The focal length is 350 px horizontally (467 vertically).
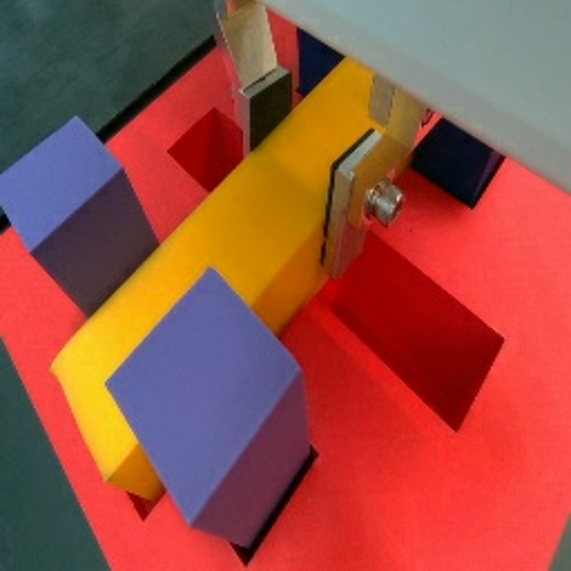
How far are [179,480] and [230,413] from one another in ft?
0.043

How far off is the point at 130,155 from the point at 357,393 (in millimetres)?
148

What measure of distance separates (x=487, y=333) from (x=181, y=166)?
162mm

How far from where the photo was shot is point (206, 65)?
210mm

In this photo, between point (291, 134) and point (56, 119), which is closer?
point (291, 134)

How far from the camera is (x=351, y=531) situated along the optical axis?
4.12 inches

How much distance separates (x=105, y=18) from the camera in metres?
0.269

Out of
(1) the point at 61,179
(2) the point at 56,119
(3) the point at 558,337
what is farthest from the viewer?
(2) the point at 56,119

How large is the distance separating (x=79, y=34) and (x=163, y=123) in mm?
134

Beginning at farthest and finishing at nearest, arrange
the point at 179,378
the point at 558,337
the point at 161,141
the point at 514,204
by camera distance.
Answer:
1. the point at 161,141
2. the point at 514,204
3. the point at 558,337
4. the point at 179,378

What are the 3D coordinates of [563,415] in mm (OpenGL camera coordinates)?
(92, -31, -112)

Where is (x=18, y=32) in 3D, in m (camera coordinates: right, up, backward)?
(-0.183, 0.136, -0.245)

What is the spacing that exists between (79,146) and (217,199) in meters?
0.045

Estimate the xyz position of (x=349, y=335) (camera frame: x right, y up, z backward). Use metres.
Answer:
(0.026, -0.013, -0.131)

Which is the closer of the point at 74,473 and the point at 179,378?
the point at 179,378

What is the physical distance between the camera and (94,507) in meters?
0.115

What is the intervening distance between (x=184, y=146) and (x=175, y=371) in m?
0.141

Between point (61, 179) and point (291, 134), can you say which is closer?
point (61, 179)

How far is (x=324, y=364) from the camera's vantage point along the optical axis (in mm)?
128

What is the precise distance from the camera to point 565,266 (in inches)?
5.23

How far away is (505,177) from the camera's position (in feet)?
0.501

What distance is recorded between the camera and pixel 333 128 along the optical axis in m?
0.134

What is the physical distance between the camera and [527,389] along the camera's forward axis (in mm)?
116
